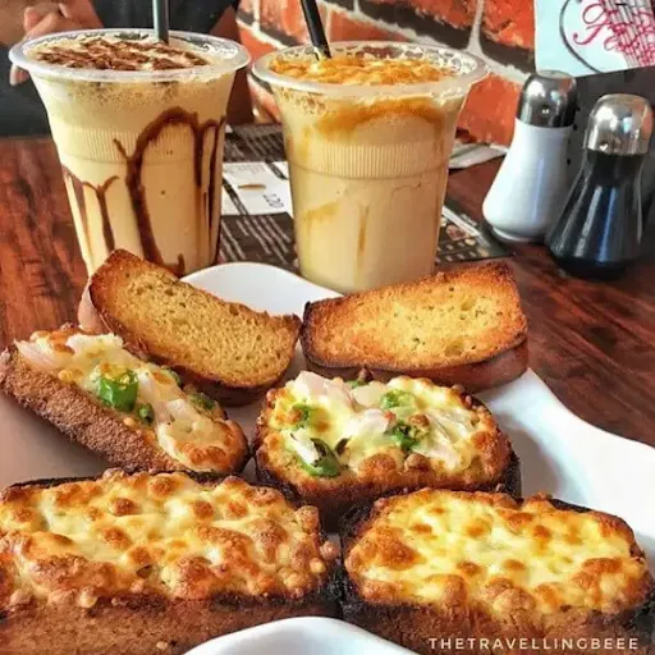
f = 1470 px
Is the bread slice with char marks at (424, 329) nearer the camera than the toasted bread slice at (379, 443), or is it the reverse? Answer: the toasted bread slice
Guess how far the iced coffee drink at (367, 155) is from the lens. Give it in millimeters. Spell it out. Answer: six hundred forty-two millimetres
Actual length of the bread slice with char marks at (424, 329), please. Give it in millimeters. Spell it out. Answer: ninety-six millimetres
Length of the toasted bread slice at (379, 443) (millimeters)? Spell it out. Answer: ninety-three millimetres
Report the longest visible dimension of the iced coffee drink at (367, 155). Give it in millimeters. Spell it out. Answer: one hundred ten millimetres
